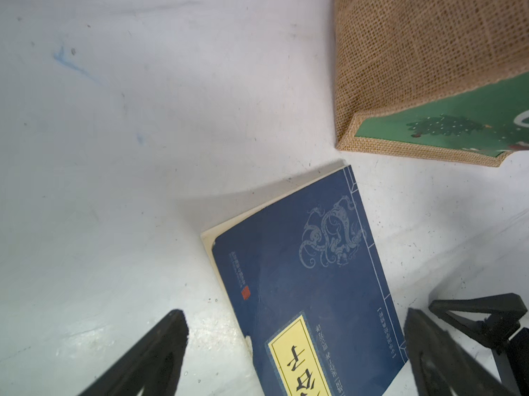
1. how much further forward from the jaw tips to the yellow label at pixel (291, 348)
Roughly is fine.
Roughly 4 centimeters.
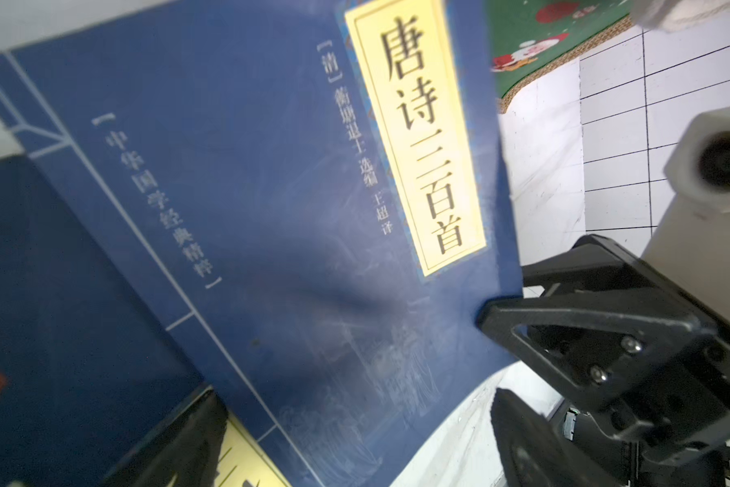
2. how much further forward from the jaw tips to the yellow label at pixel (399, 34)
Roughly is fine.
Roughly 4 centimeters.
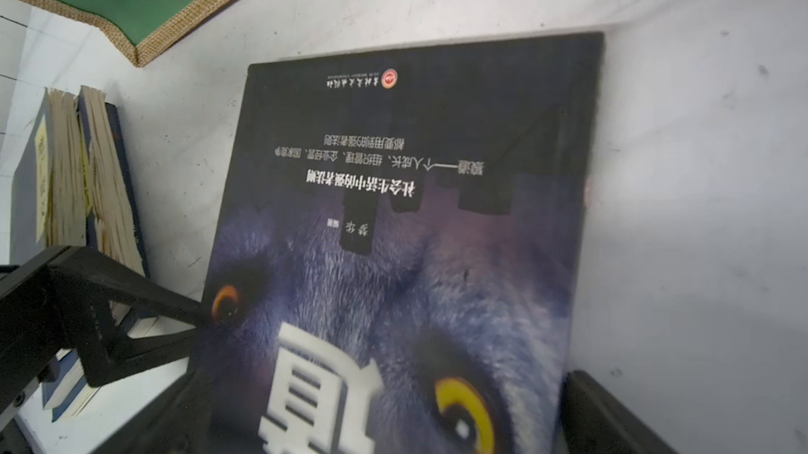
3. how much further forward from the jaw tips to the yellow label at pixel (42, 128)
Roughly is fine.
Roughly 20 centimeters.
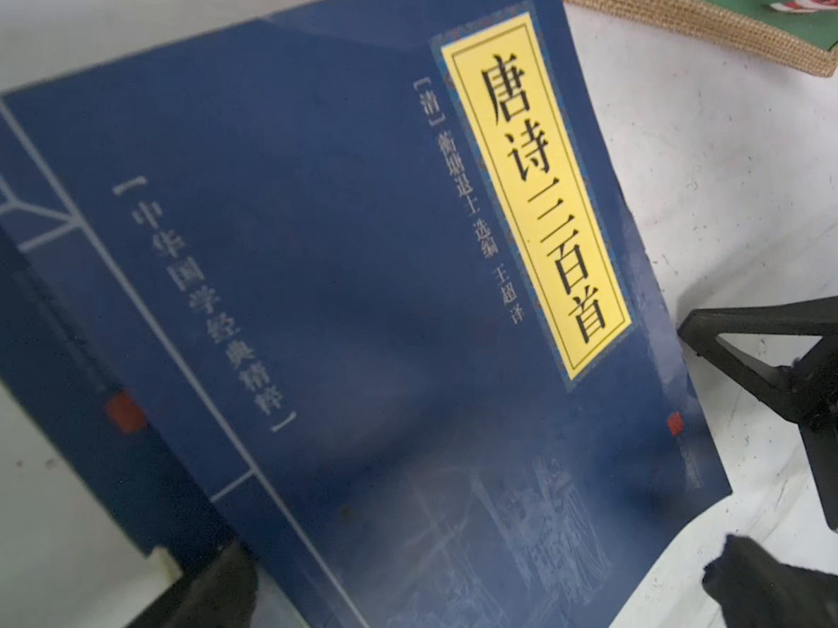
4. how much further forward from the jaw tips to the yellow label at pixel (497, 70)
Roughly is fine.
Roughly 6 centimeters.
